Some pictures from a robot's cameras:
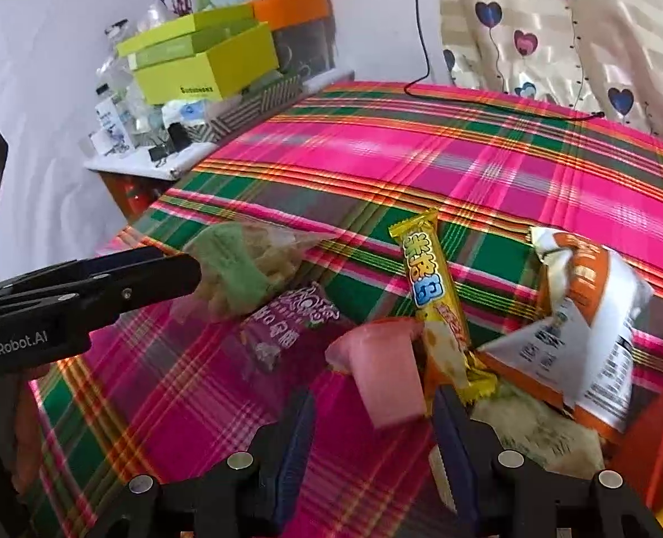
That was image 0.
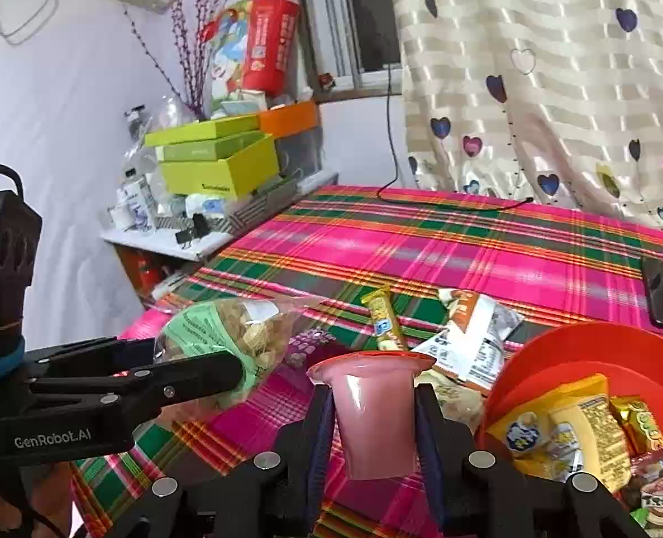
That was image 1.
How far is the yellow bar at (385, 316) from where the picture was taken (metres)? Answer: Depth: 0.332m.
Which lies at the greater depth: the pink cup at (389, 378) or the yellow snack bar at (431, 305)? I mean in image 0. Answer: It's the yellow snack bar.
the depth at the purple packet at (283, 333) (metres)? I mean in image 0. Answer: It's roughly 0.157m from the lens.
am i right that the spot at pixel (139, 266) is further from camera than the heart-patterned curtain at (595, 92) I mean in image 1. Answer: yes
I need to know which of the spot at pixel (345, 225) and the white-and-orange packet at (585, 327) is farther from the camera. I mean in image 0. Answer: The spot at pixel (345, 225) is further away.
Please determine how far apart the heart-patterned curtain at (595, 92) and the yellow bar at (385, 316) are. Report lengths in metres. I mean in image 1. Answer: roughly 0.591m
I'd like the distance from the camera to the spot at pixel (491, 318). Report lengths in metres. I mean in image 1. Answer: Close to 0.261m.
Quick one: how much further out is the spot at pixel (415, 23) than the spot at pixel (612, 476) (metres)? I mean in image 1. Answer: 0.422m behind.
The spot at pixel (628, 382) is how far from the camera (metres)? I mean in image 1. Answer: Looks like 0.206m.
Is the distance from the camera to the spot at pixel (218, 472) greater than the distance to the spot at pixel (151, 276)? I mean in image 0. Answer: no
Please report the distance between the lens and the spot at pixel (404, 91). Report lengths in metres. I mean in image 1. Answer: Roughly 0.695m.
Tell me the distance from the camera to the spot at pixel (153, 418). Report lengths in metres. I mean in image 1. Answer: I'd say 0.116m.
